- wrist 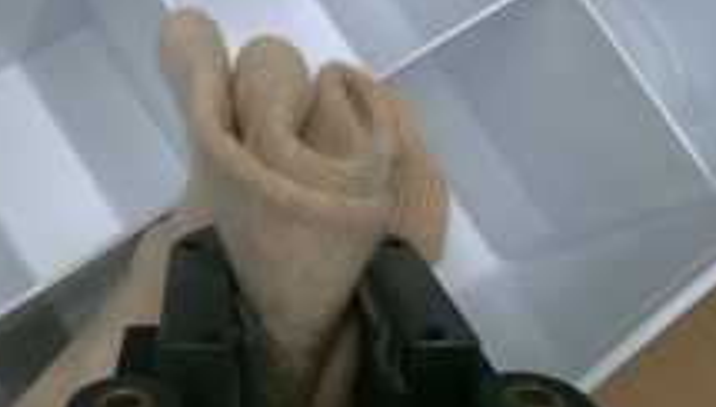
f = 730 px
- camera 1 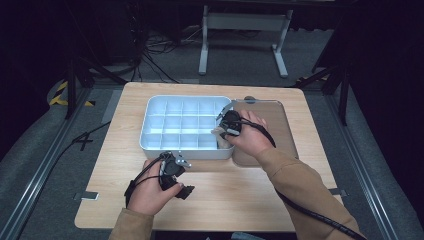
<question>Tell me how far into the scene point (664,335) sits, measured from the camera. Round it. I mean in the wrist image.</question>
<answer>0.22 m.</answer>
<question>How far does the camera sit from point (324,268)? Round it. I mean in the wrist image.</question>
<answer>0.08 m.</answer>
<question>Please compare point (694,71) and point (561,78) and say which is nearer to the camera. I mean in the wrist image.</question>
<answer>Point (561,78).</answer>
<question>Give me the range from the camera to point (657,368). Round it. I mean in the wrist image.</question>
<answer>0.22 m.</answer>
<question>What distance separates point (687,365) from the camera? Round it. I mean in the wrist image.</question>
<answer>0.22 m.</answer>
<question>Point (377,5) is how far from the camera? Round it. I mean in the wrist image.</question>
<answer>0.21 m.</answer>
